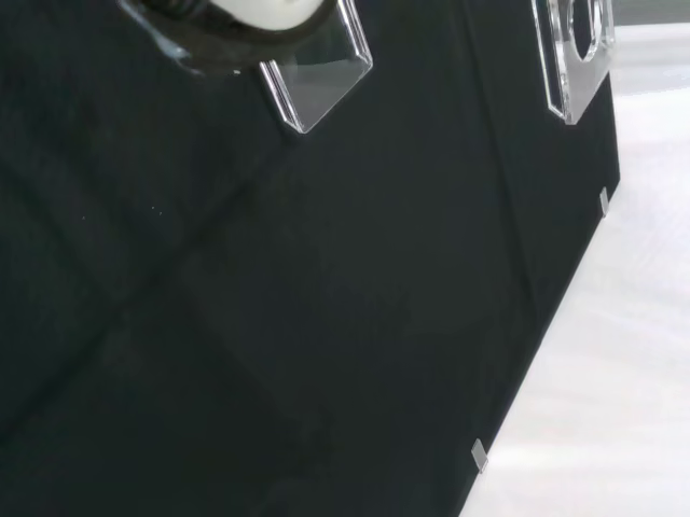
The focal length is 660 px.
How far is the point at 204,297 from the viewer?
0.400m

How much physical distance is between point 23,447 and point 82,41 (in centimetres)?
19.9

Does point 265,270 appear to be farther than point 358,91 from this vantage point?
No

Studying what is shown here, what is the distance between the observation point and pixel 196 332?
39.9 centimetres

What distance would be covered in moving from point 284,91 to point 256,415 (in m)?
0.219

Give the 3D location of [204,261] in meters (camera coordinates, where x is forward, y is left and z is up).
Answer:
(0.396, 0.087, -0.001)

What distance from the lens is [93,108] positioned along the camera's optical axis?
0.329 metres

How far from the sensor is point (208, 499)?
42.5 centimetres

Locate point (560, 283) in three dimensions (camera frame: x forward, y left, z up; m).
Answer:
(0.886, -0.284, -0.032)

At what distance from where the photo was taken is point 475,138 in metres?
0.647

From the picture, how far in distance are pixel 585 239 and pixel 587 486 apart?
1.198 ft

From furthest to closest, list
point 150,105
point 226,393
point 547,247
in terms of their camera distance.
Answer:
point 547,247, point 226,393, point 150,105

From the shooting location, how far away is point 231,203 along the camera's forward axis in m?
0.407

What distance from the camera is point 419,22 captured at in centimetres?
54.3

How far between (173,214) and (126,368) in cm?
8.9

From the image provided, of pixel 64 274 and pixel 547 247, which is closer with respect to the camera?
pixel 64 274

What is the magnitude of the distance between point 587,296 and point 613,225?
140 mm

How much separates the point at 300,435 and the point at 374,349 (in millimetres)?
102

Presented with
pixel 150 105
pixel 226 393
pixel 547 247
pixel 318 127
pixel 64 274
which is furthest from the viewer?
pixel 547 247

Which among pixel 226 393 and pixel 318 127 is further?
pixel 318 127

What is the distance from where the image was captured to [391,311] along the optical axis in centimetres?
56.8

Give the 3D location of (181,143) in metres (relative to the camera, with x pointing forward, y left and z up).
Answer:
(0.372, 0.094, 0.065)

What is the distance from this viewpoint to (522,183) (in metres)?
0.749
